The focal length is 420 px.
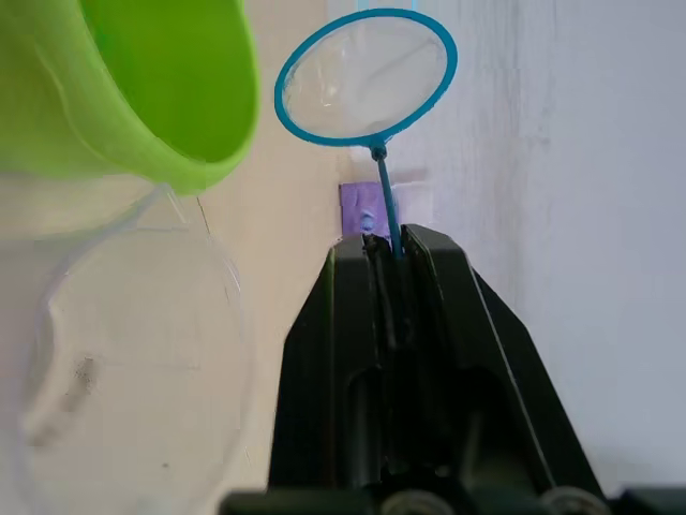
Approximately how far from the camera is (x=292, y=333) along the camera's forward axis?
6.7 centimetres

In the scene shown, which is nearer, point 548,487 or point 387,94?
point 548,487

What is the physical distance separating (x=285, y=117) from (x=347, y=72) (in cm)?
3.1

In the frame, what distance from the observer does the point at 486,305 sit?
0.214 feet

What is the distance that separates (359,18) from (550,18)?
1.848ft

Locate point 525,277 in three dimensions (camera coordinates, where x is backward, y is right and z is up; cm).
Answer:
(-74.6, 32.0, -3.9)

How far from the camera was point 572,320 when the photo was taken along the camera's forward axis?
0.75 m

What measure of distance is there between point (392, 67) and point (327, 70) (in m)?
0.03

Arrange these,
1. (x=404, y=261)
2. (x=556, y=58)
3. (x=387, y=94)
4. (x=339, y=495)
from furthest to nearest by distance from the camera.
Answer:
1. (x=556, y=58)
2. (x=387, y=94)
3. (x=404, y=261)
4. (x=339, y=495)

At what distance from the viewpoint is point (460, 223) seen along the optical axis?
28.84 inches

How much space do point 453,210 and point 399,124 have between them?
58.7 centimetres

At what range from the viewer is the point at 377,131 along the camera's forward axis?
0.16 metres

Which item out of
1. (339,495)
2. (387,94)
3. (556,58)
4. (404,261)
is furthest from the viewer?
(556,58)

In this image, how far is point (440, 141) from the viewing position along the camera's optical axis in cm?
68.7

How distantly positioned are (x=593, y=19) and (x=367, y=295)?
711mm

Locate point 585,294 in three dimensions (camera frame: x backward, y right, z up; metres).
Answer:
(-0.728, 0.418, -0.068)

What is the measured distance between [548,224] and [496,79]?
0.819 ft

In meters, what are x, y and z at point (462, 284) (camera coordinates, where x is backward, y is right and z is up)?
(-0.067, 0.019, -0.005)

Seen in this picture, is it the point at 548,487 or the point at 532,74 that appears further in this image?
the point at 532,74

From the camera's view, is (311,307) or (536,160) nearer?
(311,307)

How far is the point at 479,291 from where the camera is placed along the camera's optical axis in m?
0.07

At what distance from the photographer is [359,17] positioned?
7.07 inches

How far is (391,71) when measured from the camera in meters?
0.17
